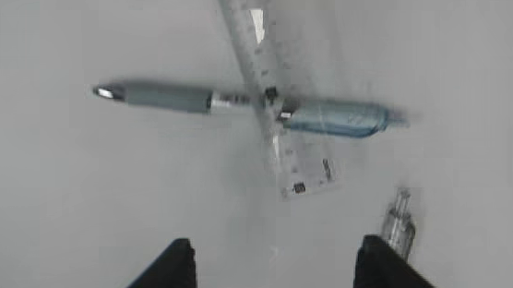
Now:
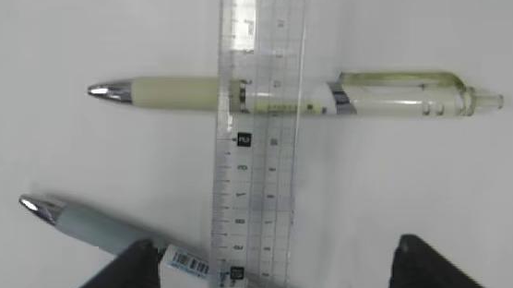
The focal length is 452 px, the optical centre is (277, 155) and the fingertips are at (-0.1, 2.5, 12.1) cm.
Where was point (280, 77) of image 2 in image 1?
out of view
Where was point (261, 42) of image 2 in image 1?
out of view
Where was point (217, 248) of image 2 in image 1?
[249, 78]
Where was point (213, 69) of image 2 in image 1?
out of view
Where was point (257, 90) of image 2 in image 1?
out of view
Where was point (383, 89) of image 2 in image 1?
out of view
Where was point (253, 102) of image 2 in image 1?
out of view
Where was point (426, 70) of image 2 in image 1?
out of view
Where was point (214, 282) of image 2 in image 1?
[256, 105]
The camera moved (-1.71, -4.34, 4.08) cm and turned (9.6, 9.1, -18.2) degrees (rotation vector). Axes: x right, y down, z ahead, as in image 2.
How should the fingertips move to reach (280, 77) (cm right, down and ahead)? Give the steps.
Match in image 1: out of view, so can't triangulate
Depth ≈ 15.9 cm
Right of the camera = (x - centre x) · depth / focal length = (280 - 277) · 15.9 / 452 = 0.1 cm
Down from the camera = (y - centre y) · depth / focal length = (77 - 155) · 15.9 / 452 = -2.7 cm
From the fingertips = (right, down, depth) - fingertips = (0.1, -2.7, 15.9) - (-0.1, 2.5, 12.1) = (0.2, -5.2, 3.8) cm
Is that point where the fingertips would close? no
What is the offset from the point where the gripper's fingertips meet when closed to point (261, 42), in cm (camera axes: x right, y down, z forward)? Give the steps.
Match in image 1: out of view, so can't triangulate
Depth ≈ 15.6 cm
Right of the camera = (x - centre x) · depth / focal length = (261 - 277) · 15.6 / 452 = -0.6 cm
Down from the camera = (y - centre y) · depth / focal length = (42 - 155) · 15.6 / 452 = -3.9 cm
From the fingertips = (right, down, depth) - fingertips = (-0.6, -3.9, 15.6) - (-0.1, 2.5, 12.1) = (-0.5, -6.4, 3.5) cm
Is that point where the fingertips would close? no
